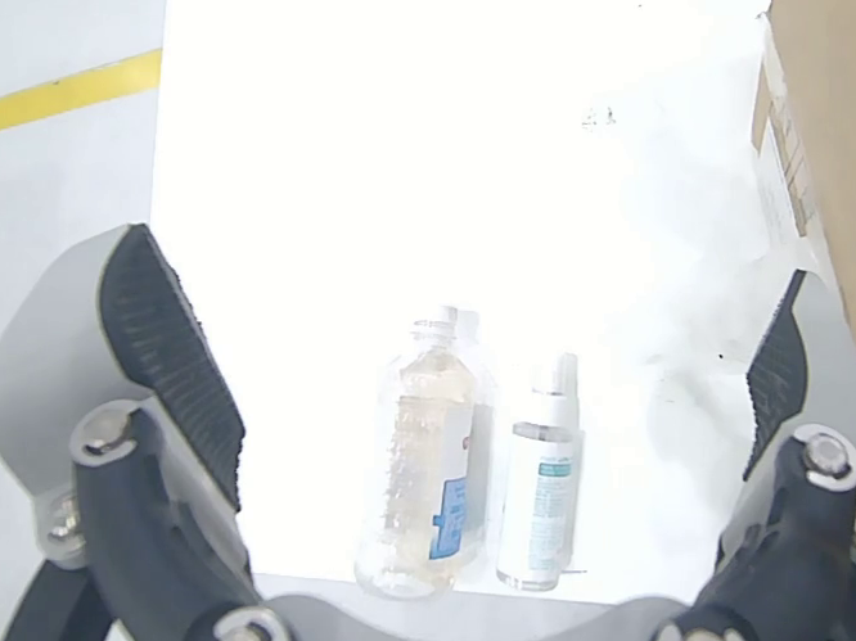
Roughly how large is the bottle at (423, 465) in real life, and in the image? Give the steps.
Actual size ≈ 17.9 cm
Opposite edges: (402, 597), (450, 307)
Size in pixels = √((450 − 402)² + (597 − 307)²) = 294 px
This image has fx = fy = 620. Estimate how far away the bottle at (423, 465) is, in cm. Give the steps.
Depth = focal length × actual size ÷ size in pixels = 620 × 17.9 ÷ 294 = 37.7 cm
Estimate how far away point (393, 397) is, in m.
0.41
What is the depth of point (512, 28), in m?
0.43
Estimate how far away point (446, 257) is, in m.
0.44
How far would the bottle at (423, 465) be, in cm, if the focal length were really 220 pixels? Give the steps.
Depth = focal length × actual size ÷ size in pixels = 220 × 17.9 ÷ 294 = 13.4 cm
